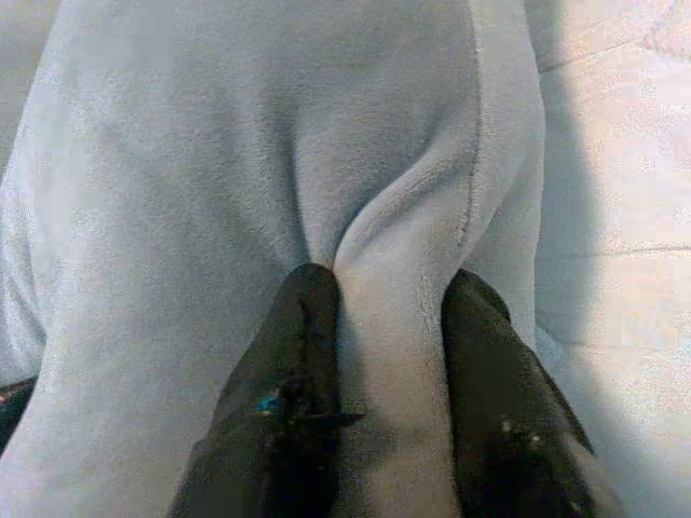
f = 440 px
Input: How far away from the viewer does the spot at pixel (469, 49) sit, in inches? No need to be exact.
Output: 4 inches.
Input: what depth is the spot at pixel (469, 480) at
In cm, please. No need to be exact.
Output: 6 centimetres.
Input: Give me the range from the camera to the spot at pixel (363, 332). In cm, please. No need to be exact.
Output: 8 centimetres.
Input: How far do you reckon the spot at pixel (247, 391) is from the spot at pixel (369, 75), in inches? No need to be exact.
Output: 3 inches.
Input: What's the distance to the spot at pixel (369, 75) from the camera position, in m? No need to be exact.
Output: 0.10 metres.
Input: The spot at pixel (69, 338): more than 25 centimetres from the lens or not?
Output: No.
